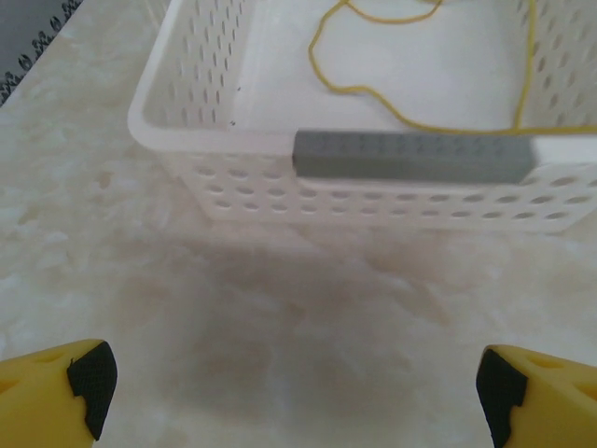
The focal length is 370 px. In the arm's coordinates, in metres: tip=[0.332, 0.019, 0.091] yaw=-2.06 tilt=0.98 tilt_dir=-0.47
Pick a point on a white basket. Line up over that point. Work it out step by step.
White basket: pixel (229, 88)
Where the gripper would land: (301, 393)
Error right in the image ≈ -0.044 m
Error up in the image ≈ 0.179 m
Image right, in the arm's axes = (cos(yaw), sin(yaw)) = (cos(-2.06), sin(-2.06)) = (-0.470, -0.883)
Image up, in the arm's axes = (-sin(yaw), cos(yaw)) = (0.883, -0.470)
Move = error right * image right + error up * image up = -0.044 * (-0.470, -0.883) + 0.179 * (0.883, -0.470) = (0.179, -0.045) m
New position = tip + move = (0.332, 0.019) + (0.179, -0.045) = (0.511, -0.026) m
Distance to move = sqrt(0.179^2 + (-0.045)^2) = 0.185 m
Already lined up (within 0.02 m)? 0.185 >= 0.02, so no
